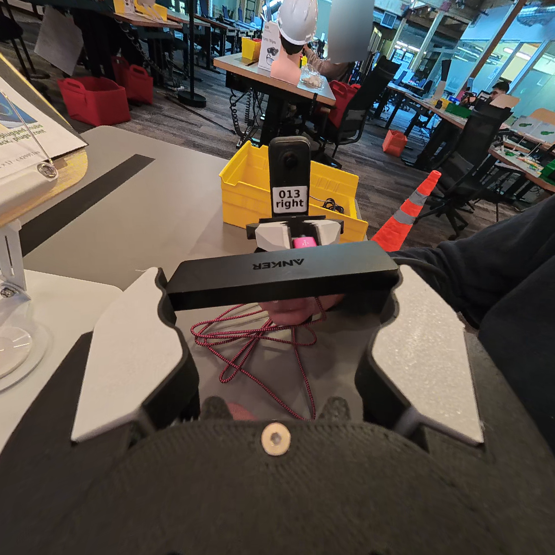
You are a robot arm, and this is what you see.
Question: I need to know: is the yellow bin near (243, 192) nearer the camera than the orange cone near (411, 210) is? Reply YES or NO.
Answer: YES

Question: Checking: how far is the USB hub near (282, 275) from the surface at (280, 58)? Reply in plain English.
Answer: I get 69.3 in.

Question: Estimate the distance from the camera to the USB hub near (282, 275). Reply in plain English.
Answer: I'd estimate 4.2 in.

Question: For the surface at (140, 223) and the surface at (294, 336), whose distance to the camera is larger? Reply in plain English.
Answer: The surface at (140, 223) is deeper.

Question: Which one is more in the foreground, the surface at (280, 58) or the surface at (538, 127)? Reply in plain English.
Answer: The surface at (280, 58), I think.

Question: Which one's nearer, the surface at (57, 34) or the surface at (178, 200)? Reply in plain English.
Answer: The surface at (178, 200), I think.

